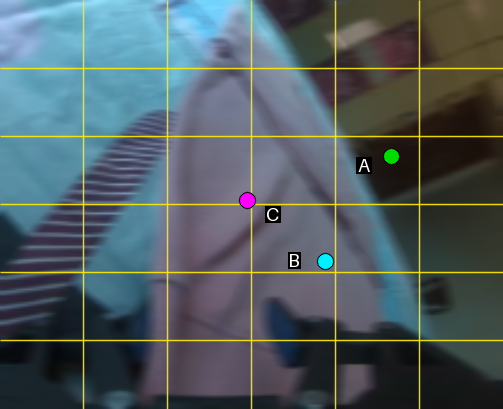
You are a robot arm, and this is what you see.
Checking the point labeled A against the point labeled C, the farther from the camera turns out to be the point labeled A.
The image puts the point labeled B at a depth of 35 cm.
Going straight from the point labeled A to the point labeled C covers 371 cm.
